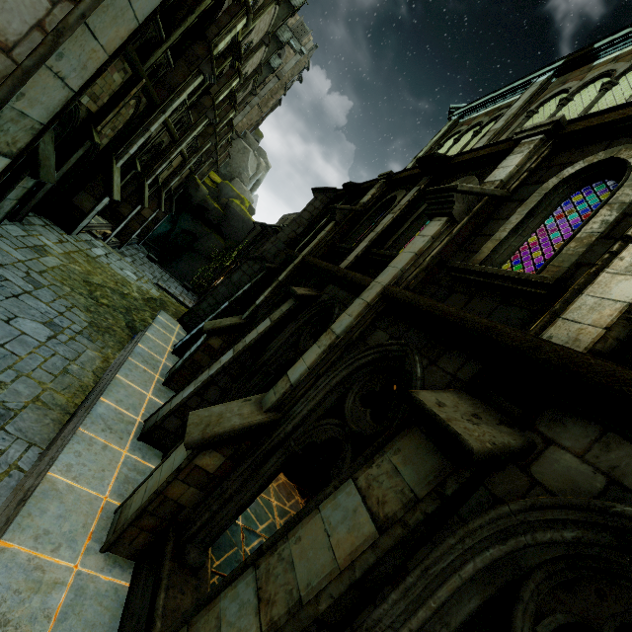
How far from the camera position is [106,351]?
29.1ft

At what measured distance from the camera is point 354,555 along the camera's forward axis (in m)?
2.19

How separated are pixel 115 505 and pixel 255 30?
33806 millimetres

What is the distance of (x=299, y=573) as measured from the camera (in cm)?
234

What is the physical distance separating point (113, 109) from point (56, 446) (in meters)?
10.9

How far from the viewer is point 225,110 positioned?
949 inches

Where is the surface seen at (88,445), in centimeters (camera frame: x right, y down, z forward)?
(-406, 232, 564)

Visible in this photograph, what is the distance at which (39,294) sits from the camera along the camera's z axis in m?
8.63

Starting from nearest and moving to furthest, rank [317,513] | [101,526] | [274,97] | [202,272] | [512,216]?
[317,513]
[512,216]
[101,526]
[202,272]
[274,97]

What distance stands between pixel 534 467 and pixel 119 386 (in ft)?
27.2

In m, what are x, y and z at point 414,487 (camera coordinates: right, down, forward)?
(0.71, 1.24, 2.28)

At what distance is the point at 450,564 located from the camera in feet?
6.81

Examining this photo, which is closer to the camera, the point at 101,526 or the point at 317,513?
the point at 317,513

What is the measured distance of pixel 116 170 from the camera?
13.6m

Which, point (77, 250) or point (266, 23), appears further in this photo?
point (266, 23)

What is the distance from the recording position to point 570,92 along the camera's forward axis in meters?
7.95

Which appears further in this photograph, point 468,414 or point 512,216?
point 512,216

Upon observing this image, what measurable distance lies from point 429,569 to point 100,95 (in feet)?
45.6

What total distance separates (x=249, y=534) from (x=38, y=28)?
304 inches

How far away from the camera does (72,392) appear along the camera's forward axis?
22.2 ft

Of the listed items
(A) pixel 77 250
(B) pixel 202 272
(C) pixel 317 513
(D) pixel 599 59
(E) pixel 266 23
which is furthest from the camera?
(B) pixel 202 272

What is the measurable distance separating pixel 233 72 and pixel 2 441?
838 inches

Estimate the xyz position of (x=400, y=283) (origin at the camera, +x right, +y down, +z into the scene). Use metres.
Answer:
(1.25, -0.47, 4.66)
